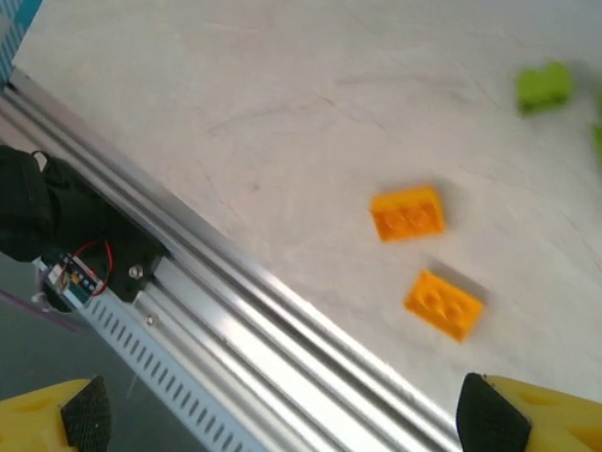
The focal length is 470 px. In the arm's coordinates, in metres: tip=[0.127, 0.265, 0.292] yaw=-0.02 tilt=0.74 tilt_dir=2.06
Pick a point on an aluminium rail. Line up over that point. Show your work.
Aluminium rail: pixel (256, 330)
Where the gripper would land: (434, 330)
Gap right in the image ≈ -0.151 m
Gap up in the image ≈ -0.003 m
Image right, in the arm's axes = (cos(yaw), sin(yaw)) = (cos(-0.02), sin(-0.02)) = (1.000, -0.020)
Image up, in the arm's axes = (-sin(yaw), cos(yaw)) = (0.020, 1.000)
Move = gap right * image right + gap up * image up = -0.151 * (1.000, -0.020) + (-0.003) * (0.020, 1.000) = (-0.151, 0.000) m
Target = tip + move = (0.127, 0.265) + (-0.151, 0.000) = (-0.024, 0.265) m
Length of the move = sqrt((-0.151)^2 + 0.000^2) = 0.151 m
Lined up to begin with (within 0.02 m)? 0.151 >= 0.02, so no
